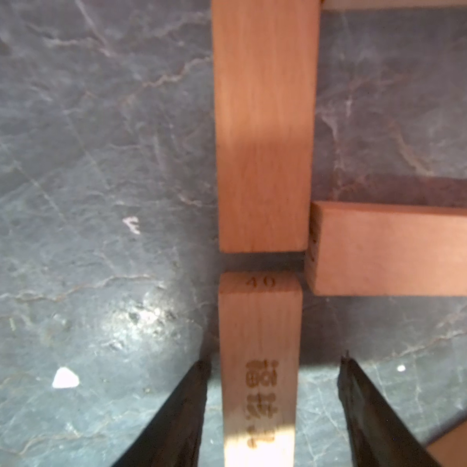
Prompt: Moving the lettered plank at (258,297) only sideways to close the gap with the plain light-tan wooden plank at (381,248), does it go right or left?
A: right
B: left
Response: A: right

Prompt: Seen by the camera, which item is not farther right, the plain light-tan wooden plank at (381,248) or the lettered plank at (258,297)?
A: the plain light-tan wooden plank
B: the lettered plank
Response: B: the lettered plank

